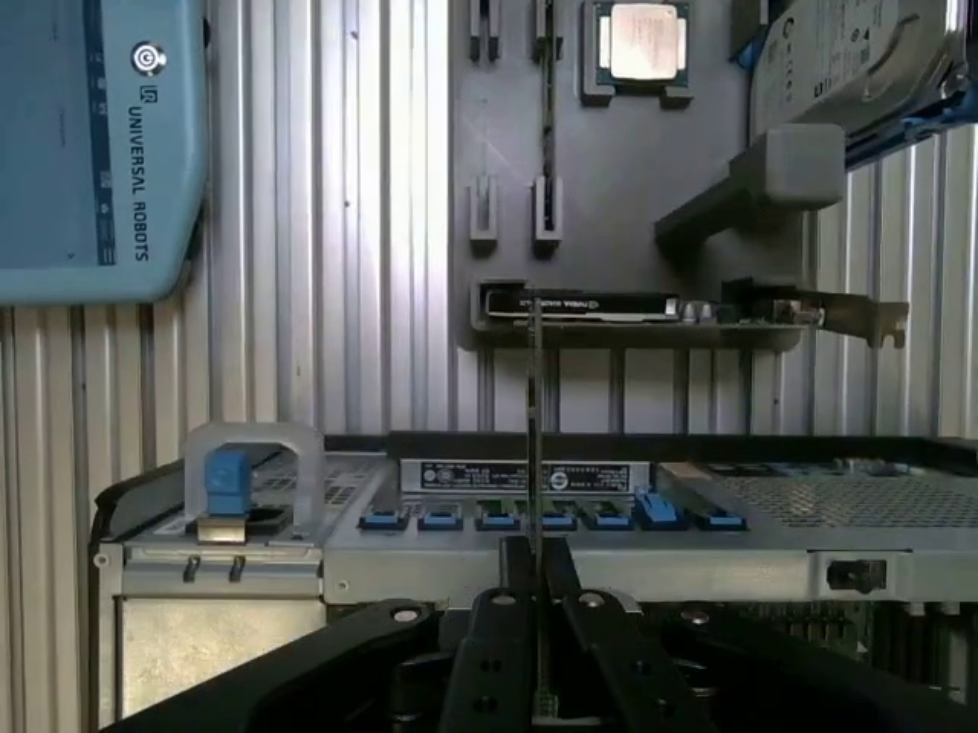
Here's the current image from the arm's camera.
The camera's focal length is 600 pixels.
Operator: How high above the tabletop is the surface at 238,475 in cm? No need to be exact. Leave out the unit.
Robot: 16
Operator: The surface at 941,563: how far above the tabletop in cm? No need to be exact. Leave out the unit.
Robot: 17
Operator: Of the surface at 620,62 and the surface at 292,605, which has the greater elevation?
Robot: surface at 292,605
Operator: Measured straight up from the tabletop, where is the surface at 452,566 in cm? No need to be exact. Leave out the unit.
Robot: 17
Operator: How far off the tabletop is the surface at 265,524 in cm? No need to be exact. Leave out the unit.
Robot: 16
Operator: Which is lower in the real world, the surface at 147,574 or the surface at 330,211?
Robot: surface at 330,211
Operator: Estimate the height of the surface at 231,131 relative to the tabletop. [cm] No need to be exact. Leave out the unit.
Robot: 0
